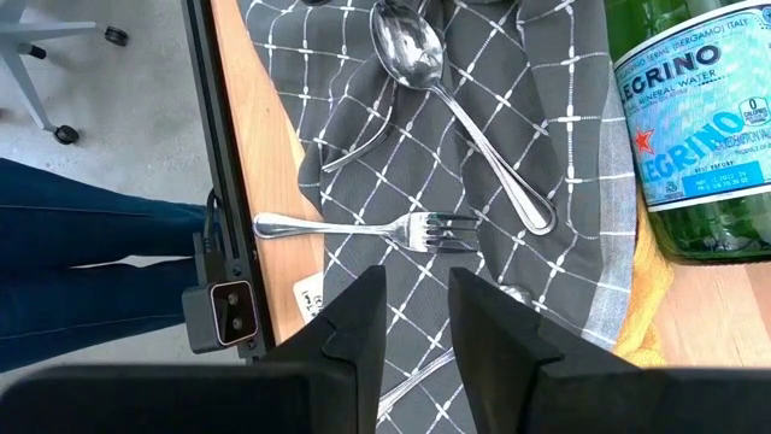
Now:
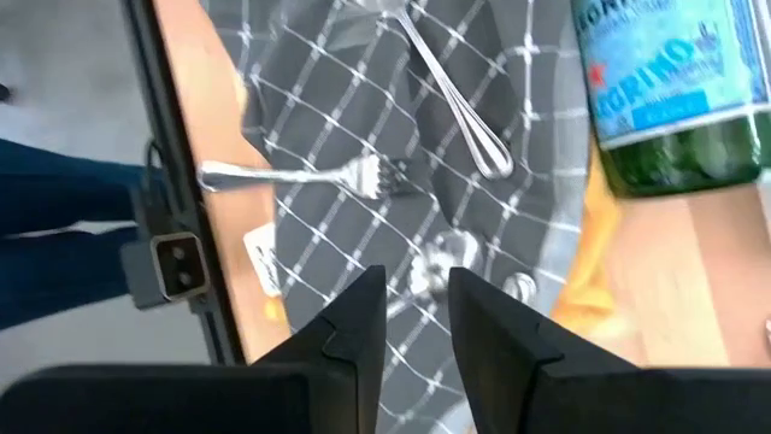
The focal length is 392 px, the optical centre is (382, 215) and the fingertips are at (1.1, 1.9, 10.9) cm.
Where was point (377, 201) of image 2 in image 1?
[423, 256]
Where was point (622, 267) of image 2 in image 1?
[678, 333]
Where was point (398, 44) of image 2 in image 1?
[446, 110]
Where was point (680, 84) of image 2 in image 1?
[731, 154]
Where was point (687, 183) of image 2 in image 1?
[743, 250]
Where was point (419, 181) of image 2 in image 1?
[467, 238]
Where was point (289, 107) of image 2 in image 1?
[345, 166]
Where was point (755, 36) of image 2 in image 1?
out of view
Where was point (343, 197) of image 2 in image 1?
[390, 250]
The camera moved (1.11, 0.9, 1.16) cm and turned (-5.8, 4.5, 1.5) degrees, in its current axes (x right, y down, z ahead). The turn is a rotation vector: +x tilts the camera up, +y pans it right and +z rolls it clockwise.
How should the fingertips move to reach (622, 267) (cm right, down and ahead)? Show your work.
Same point in image 1: (678, 333)
Lens distortion: small, but the point shifts too little to triangulate reliably
Depth by eye ~ 26.0 cm
Right of the camera ~ 16.1 cm
Down from the camera ~ 3.4 cm
Offset = (right, down, depth) - fingertips = (16.1, 3.4, 26.0) - (1.1, 1.9, 10.9) = (15.0, 1.5, 15.1) cm
Between the fingers? no
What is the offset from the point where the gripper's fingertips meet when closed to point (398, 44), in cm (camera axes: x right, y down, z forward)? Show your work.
Same point in image 1: (446, 110)
Lens distortion: small
Without the rotation = (446, 110) rotated by (5.8, -4.5, -1.5) degrees = (413, 66)
Parallax in y = 66 - 44 = 22 px
Pixels from centre = 66 - 215 = -149 px
Depth = (focal length * move down - pixels from centre * move ahead) / parallax = (392 * 0.9 - (-149) * 1.16) / 22 = (352.8 - (-172.84)) / 22 = 525.64 / 22 = 23.9 cm
Right of the camera = (x - centre x) * depth / focal length = (398 - 382) * 23.9 / 392 = 1.0 cm
Down from the camera = (y - centre y) * depth / focal length = (44 - 215) * 23.9 / 392 = -10.4 cm
Offset = (right, down, depth) - fingertips = (1.0, -10.4, 23.9) - (1.1, 1.9, 10.9) = (-0.1, -12.3, 13.0) cm
Between the fingers? no
